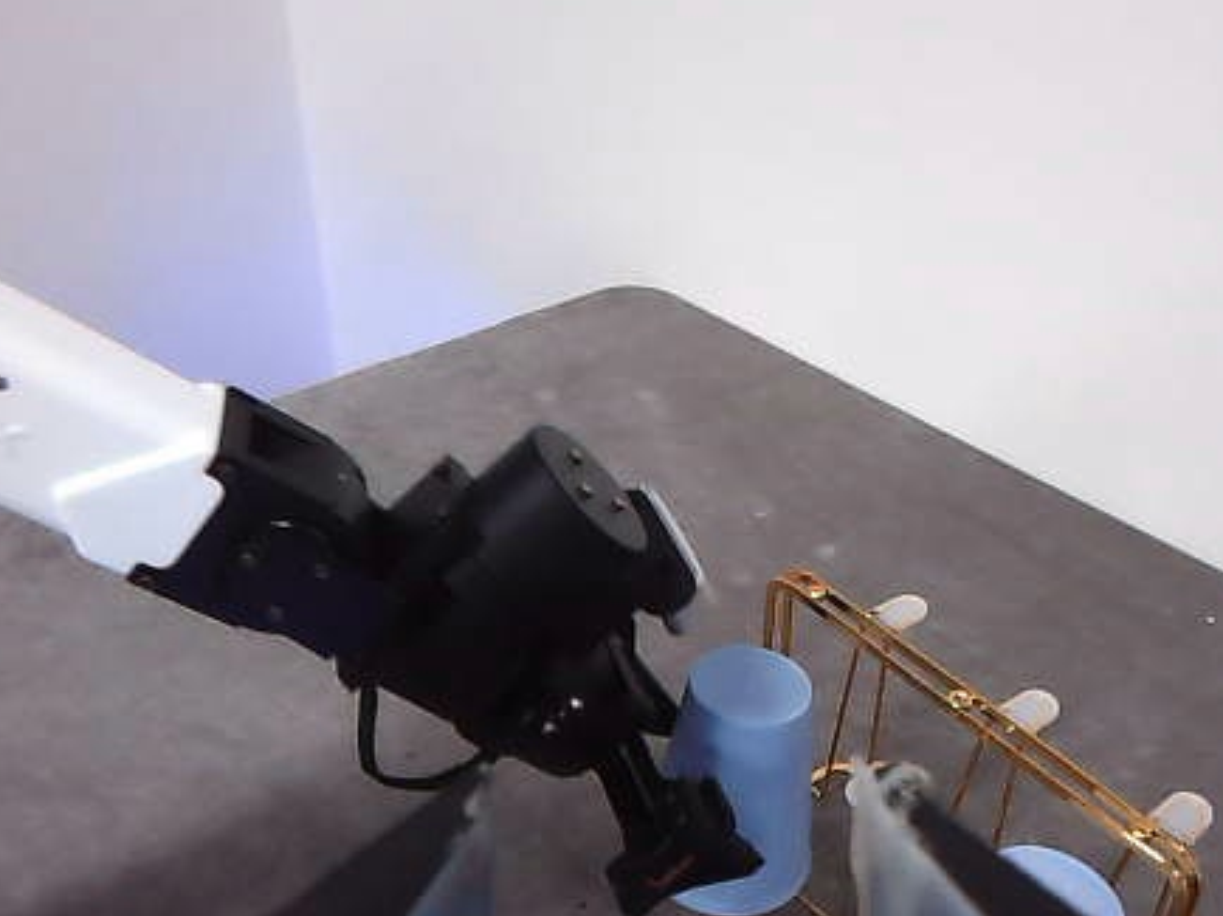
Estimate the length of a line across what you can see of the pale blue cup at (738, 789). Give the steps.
True size ≈ 12.4 cm
Endpoints: (738, 646), (738, 914)
Apparent size = 914 − 646 = 268 px
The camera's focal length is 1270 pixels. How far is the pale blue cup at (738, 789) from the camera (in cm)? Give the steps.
Depth = focal length × true size / apparent size = 1270 × 12.4 / 268 = 58.8 cm
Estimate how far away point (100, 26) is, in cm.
125.9
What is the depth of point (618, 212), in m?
1.194
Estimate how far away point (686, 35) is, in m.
1.035
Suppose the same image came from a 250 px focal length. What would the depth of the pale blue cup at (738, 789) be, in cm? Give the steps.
Depth = focal length × true size / apparent size = 250 × 12.4 / 268 = 11.6 cm
